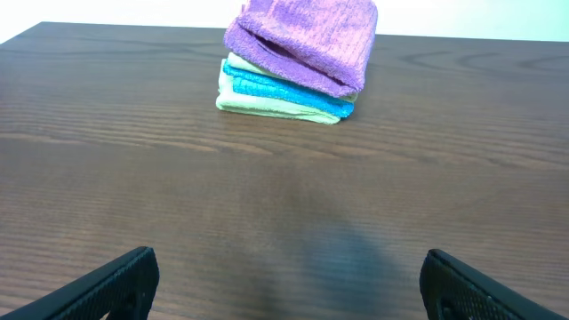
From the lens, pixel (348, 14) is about 318 mm away.
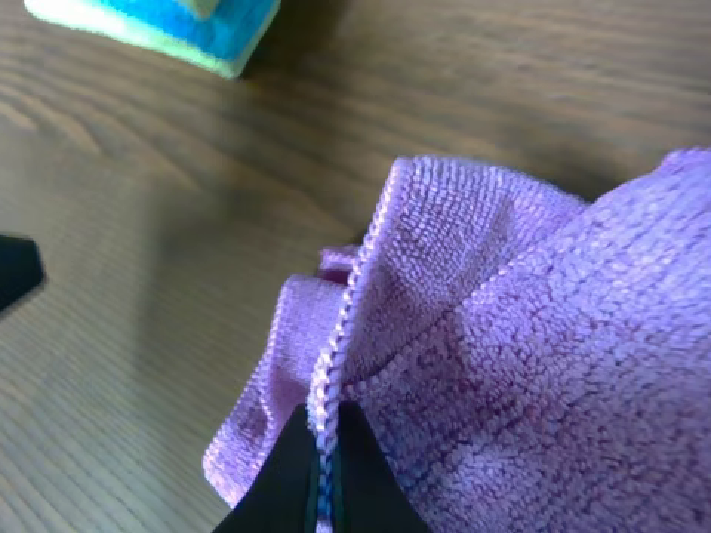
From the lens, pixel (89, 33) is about 283 mm away.
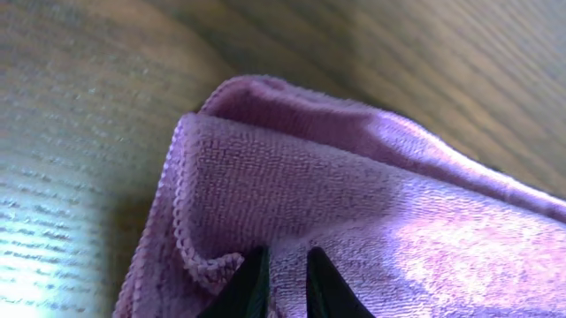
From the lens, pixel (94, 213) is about 86 mm away.
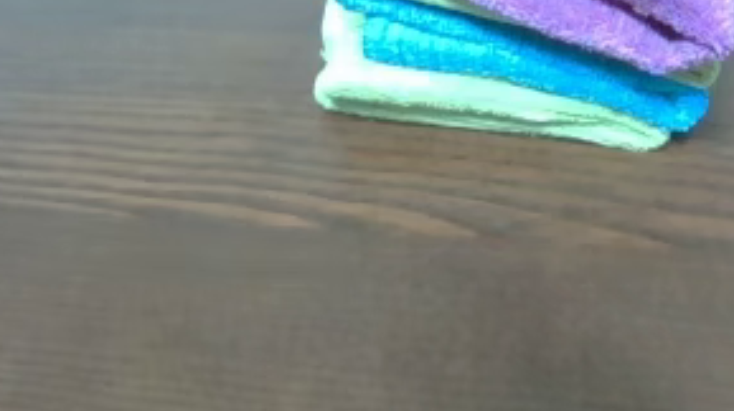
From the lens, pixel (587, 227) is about 317 mm away.
